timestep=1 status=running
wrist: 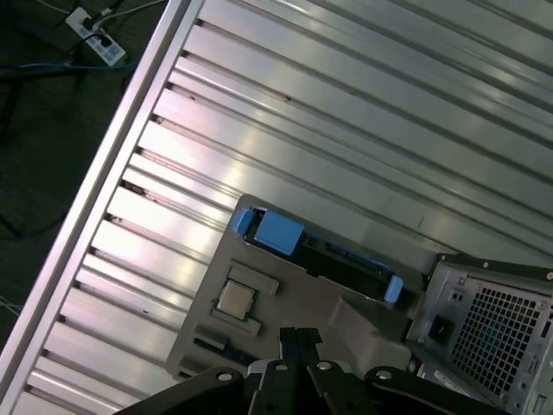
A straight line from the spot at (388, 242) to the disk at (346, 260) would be 17.5 centimeters long.
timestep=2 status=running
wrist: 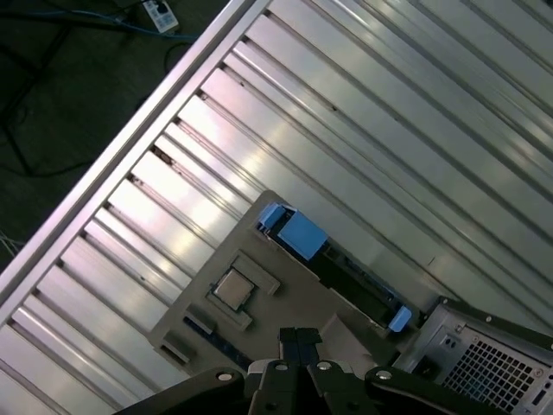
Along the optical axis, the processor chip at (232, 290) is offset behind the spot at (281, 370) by 24.4 centimeters.
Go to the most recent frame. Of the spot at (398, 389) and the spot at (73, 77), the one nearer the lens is the spot at (398, 389).
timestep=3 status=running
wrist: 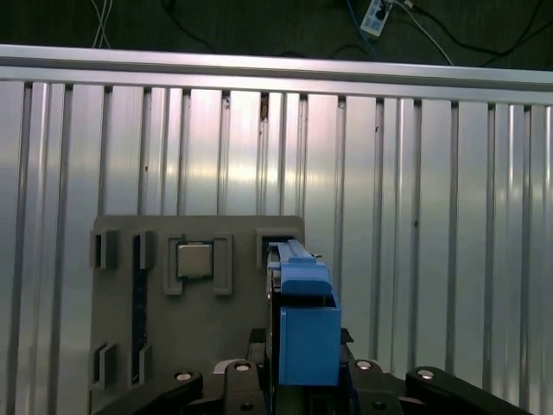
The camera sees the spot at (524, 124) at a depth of 36.3 centimeters.
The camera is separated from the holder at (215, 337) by 33.3 centimeters.
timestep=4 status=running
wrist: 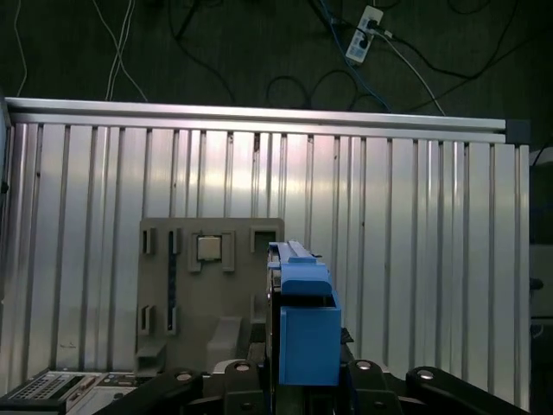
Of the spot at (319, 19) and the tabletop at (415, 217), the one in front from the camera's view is the tabletop at (415, 217).
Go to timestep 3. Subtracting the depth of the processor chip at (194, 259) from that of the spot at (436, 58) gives 89.0 centimeters.
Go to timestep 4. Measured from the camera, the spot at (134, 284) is 49.2 centimeters away.
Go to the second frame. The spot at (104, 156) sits 37.2 centimeters from the camera.
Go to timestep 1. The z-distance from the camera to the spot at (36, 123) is 118.0 centimeters.
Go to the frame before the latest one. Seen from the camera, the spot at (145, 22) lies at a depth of 119.6 centimeters.
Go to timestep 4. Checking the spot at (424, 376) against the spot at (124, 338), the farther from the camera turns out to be the spot at (124, 338).
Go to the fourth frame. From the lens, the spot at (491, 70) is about 139.4 centimeters away.
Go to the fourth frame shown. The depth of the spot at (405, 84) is 137.9 centimeters.
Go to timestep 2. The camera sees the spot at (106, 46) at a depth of 119.5 centimeters.
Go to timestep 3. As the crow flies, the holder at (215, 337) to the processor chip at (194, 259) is 7.9 centimeters.
